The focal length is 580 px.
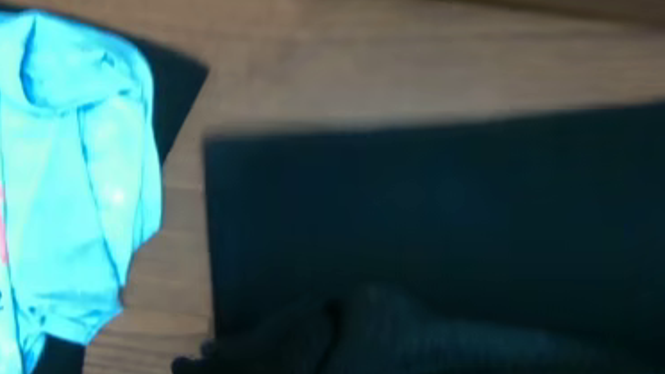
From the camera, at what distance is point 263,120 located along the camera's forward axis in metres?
0.418

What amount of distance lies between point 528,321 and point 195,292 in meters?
0.223

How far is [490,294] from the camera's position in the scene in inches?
15.63

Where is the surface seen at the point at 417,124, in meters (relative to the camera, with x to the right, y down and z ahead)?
(0.060, -0.045, 0.427)

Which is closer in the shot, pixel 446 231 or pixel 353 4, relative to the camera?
pixel 446 231

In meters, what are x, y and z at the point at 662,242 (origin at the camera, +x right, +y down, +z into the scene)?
(0.225, 0.038, 0.415)

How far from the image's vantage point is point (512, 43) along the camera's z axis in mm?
446

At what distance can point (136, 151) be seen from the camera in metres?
0.384

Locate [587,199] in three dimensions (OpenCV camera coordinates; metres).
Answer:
(0.176, 0.009, 0.420)

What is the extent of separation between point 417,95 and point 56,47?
25.8 cm

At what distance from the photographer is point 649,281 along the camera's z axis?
40.7 centimetres

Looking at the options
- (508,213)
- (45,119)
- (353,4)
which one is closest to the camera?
(45,119)

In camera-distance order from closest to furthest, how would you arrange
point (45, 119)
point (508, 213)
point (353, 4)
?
1. point (45, 119)
2. point (508, 213)
3. point (353, 4)

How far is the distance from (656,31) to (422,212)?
227 mm

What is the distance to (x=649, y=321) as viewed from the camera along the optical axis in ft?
1.314

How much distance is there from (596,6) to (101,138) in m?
0.356

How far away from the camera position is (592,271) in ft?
1.333

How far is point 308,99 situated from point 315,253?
4.41 inches

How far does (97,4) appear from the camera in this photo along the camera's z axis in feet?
1.399

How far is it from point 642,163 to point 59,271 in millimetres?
407

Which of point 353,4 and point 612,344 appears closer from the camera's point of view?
point 612,344

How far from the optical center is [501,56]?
443 millimetres
